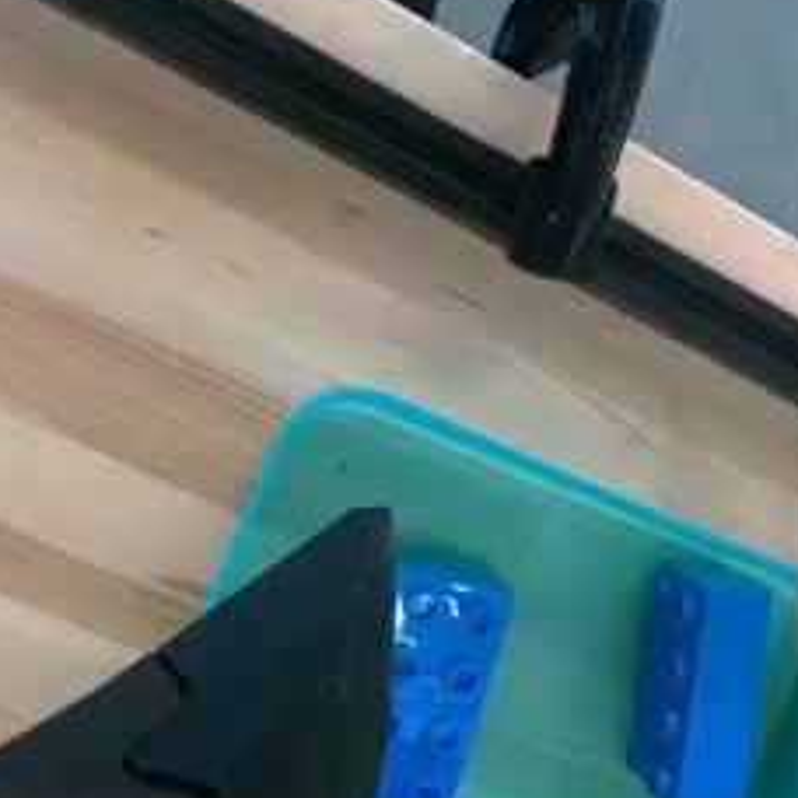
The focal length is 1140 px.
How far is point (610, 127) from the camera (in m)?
0.29
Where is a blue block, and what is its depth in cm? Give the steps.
Pixel: (701, 673)
Edge pixels: (637, 683), (758, 701)
Span in pixels = sqrt((758 - 637)^2 + (701 - 683)^2) = 122 px
Real span: about 3.6 cm
Distance from the camera = focal length * real span / span in pixels = 1140 * 3.6 / 122 = 33.6 cm
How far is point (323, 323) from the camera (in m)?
0.31
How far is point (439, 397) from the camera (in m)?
0.32
